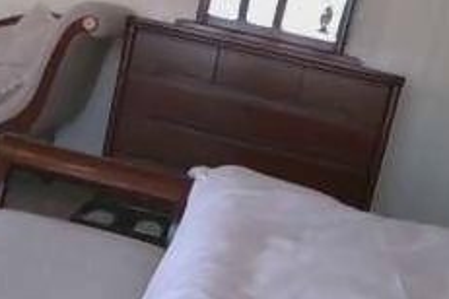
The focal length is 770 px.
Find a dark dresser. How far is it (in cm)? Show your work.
Position in the image: (208, 96)
Edge pixels: (117, 82), (387, 138)
Size in the image = sqrt((387 - 117)**2 + (138 - 82)**2) = 276 px
Physical size ~ 113.4 cm
Distance from the camera = focal length * physical size / size in the image = 770 * 113.4 / 276 = 316.4 cm
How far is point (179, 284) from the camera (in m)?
1.050
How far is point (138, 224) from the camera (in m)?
3.168
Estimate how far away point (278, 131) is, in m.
3.167
